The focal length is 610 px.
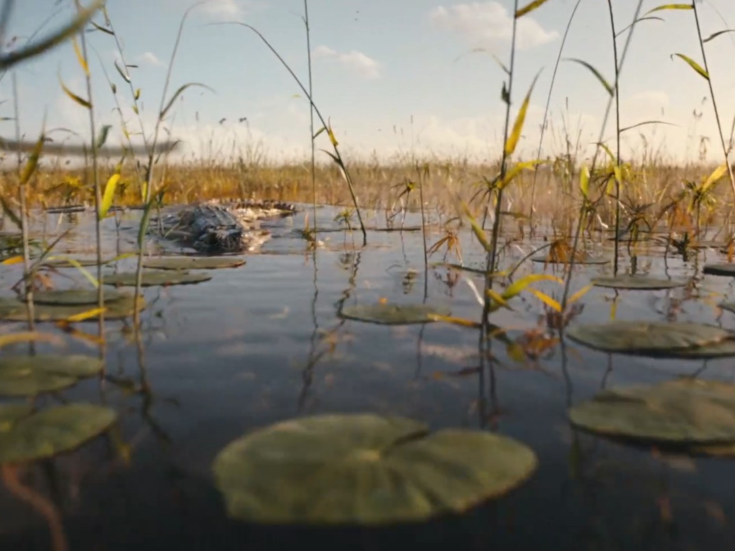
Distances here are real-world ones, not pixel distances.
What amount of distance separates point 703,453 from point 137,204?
6.78 m

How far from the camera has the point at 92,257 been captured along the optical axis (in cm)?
358

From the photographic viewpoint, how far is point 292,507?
0.82 meters

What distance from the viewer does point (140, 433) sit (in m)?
1.07

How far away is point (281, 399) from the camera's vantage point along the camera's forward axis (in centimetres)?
125

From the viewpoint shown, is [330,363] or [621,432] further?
[330,363]

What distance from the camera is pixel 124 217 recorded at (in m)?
5.79

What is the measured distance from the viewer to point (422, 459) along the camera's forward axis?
94cm

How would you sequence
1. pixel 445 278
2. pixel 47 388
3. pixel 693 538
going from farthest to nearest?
pixel 445 278, pixel 47 388, pixel 693 538

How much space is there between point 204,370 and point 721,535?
106 centimetres

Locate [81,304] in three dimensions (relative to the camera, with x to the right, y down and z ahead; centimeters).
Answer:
(-97, 10, 205)

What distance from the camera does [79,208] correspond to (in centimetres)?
670

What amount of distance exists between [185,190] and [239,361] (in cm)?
703

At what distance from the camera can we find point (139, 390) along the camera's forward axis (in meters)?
1.29

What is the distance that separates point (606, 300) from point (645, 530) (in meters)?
1.63

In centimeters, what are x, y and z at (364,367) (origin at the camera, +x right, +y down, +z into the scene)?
(-1, 22, 146)

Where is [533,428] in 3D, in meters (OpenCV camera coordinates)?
(0.30, 0.28, 1.12)

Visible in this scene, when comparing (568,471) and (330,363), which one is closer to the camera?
(568,471)

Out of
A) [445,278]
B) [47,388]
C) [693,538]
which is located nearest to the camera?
[693,538]

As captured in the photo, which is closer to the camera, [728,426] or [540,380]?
[728,426]

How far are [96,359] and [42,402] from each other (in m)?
0.25

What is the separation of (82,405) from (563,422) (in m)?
0.91

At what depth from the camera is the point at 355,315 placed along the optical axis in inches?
76.6
